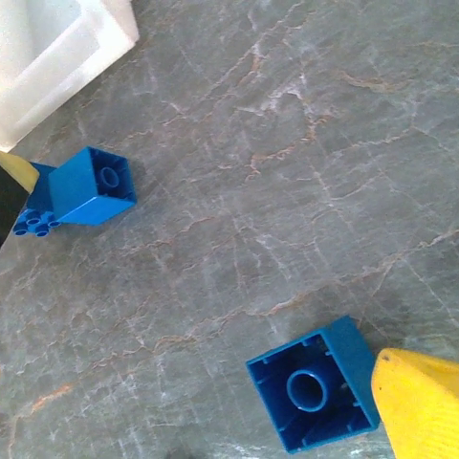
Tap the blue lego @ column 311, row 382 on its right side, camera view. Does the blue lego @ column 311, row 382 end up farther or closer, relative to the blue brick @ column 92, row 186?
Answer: closer
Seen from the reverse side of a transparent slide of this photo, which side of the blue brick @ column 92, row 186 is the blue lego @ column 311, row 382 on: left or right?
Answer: left
